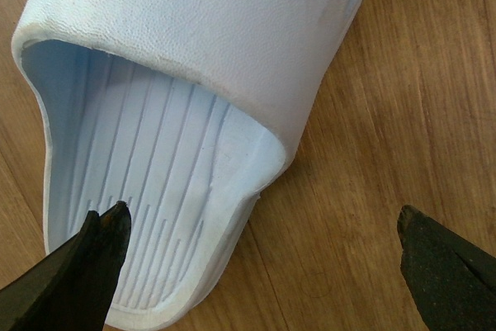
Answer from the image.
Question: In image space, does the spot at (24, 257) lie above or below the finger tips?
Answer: Below.

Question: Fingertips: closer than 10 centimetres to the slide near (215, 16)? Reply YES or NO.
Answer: YES.

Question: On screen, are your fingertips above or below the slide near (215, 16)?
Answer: Below.

